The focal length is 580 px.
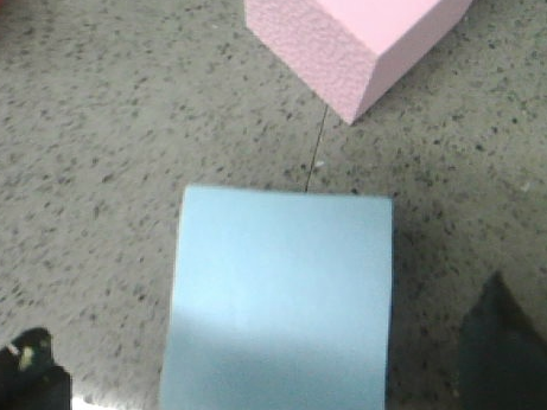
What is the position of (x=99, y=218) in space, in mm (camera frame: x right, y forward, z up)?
(-67, 221, -5)

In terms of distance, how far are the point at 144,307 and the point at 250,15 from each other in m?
0.118

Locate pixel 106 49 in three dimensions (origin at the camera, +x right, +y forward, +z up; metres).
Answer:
(-0.068, 0.237, 0.064)

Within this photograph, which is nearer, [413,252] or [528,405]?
[528,405]

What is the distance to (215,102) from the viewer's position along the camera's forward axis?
0.760 feet

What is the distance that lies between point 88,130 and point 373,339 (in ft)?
0.460

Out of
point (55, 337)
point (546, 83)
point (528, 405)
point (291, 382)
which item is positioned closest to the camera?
point (528, 405)

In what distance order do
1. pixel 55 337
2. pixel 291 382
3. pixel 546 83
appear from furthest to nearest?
pixel 546 83 > pixel 55 337 > pixel 291 382

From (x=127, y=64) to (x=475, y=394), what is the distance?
0.602 ft

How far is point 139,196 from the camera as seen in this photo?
0.223m

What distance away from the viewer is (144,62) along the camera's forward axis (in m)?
0.235

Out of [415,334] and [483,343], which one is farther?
[415,334]

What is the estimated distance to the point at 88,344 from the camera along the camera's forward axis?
211 mm

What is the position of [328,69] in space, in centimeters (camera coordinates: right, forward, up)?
(1.9, 20.6, 4.7)

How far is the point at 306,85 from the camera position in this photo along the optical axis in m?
0.233

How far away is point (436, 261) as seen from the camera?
218 mm

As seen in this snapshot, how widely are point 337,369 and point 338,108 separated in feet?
0.355

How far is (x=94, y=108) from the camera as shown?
9.09 inches

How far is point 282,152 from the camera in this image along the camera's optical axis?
227mm

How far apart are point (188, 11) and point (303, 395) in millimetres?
163

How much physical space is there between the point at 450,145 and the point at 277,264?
105mm

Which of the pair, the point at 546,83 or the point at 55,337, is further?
the point at 546,83

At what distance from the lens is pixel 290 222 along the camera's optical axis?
16.0 centimetres
